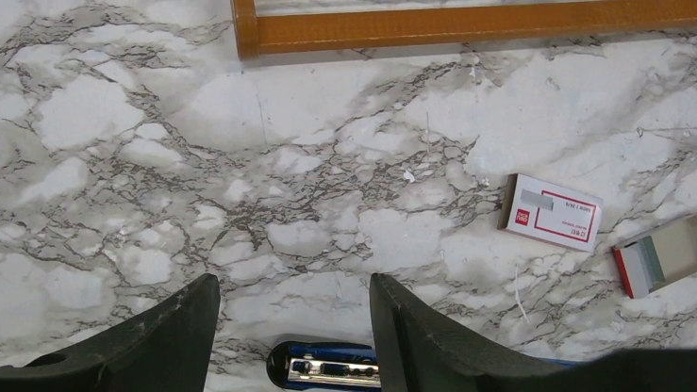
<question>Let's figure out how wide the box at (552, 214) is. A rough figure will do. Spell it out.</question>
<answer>four centimetres</answer>
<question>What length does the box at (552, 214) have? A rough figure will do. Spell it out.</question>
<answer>seven centimetres</answer>
